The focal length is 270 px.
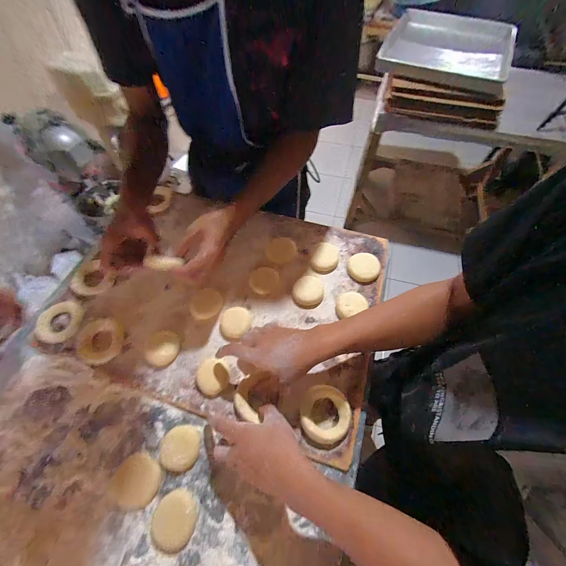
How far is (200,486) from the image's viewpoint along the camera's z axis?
0.379 metres

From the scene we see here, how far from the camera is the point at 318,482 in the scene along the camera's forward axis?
0.972 feet

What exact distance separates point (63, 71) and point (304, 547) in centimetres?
187.2

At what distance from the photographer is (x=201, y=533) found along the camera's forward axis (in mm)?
354

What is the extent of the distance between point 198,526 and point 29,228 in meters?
1.708

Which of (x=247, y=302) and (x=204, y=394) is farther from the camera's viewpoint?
(x=247, y=302)

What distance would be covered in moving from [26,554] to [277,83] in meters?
0.729

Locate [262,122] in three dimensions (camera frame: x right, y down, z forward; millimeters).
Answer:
(-39, -304, 503)

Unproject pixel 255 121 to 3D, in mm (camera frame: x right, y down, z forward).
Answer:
(-52, -305, 502)

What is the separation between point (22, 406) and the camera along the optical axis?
0.428m

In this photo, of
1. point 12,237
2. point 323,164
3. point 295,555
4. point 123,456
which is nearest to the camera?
point 295,555

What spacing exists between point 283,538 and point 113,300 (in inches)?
18.42

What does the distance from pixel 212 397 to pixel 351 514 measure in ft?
0.808

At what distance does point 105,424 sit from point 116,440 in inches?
1.31

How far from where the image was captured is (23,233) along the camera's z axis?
1.383m

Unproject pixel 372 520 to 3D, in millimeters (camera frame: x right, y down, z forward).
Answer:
(91, 244, 272)

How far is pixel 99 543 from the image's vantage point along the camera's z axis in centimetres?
34.9

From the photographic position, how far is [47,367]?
0.454 meters

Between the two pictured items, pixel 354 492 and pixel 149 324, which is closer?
pixel 354 492

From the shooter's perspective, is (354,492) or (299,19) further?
(354,492)

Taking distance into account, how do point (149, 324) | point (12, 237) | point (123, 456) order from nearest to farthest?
point (123, 456) → point (149, 324) → point (12, 237)

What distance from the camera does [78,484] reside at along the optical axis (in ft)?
1.254

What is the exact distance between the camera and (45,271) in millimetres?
1515
